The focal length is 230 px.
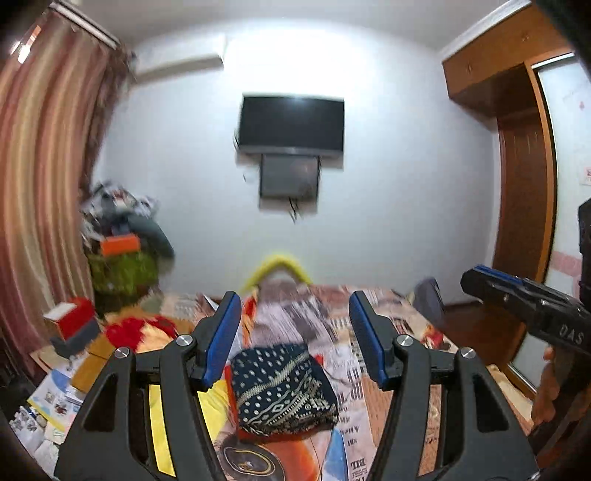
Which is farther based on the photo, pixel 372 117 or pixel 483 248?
pixel 483 248

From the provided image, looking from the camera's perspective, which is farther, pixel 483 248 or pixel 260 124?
pixel 483 248

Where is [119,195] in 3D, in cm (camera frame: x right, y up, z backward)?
(-125.7, 30.8, -123.0)

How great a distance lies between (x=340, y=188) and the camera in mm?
1574

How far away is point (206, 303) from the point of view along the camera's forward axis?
101.0 cm

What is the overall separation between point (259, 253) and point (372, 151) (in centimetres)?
113.0

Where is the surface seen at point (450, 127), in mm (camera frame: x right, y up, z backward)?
(1389, 1010, -1517)

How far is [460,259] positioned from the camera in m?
1.739

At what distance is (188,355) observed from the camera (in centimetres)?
7.1

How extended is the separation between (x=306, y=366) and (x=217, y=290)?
1.363 m

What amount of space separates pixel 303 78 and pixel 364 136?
2.108ft

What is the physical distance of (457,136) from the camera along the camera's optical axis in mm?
1535

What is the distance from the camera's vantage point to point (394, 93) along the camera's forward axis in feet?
4.749

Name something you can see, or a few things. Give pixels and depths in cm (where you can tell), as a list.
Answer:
- dark television (290, 124): 140.9 cm
- striped curtain (43, 192)
- folded navy garment (282, 389): 38.7 cm
- yellow cloth (214, 403): 37.8 cm
- bed (378, 410): 36.6 cm
- wooden wardrobe (516, 178)

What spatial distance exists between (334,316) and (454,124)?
200.3 centimetres

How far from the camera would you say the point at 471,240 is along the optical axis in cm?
171.2

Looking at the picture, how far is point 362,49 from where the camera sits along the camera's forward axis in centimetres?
135.8

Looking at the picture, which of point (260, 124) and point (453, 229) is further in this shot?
point (453, 229)
